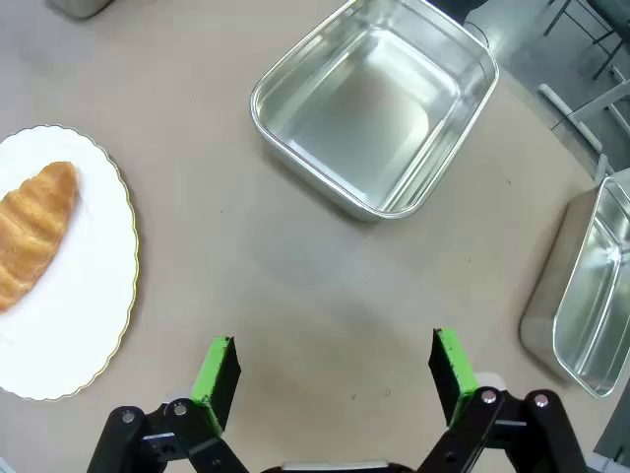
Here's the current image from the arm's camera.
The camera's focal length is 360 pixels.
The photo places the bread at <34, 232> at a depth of 0.20 m.
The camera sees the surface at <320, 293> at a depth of 0.25 m.
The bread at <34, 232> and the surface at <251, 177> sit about 0.17 m from each other.
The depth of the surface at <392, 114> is 0.28 m.
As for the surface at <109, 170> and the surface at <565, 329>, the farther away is the surface at <565, 329>.
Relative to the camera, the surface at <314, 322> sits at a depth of 0.25 m.
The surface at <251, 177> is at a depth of 0.26 m.
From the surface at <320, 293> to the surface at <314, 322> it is 0.02 m.
